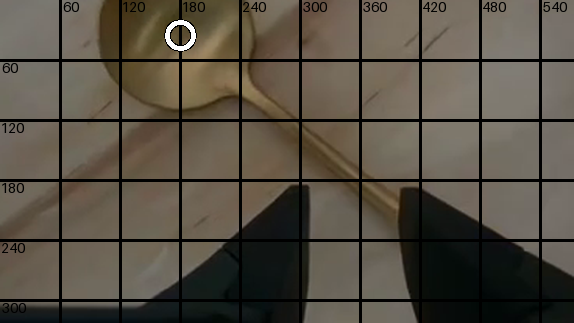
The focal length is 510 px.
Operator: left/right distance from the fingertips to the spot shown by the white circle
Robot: 43 millimeters to the left
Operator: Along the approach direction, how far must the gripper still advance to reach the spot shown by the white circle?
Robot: 25 millimeters
